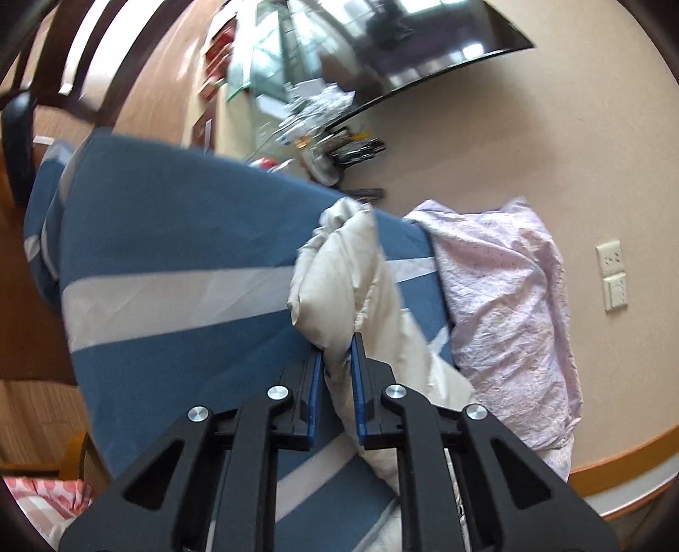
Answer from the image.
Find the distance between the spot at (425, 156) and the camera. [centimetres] 69.2
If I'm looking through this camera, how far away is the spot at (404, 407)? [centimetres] 7.0
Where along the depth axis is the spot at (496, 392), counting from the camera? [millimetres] 411
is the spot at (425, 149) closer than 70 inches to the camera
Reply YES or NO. YES
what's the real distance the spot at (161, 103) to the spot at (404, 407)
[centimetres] 126.3
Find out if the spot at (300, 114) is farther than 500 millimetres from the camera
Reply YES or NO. YES
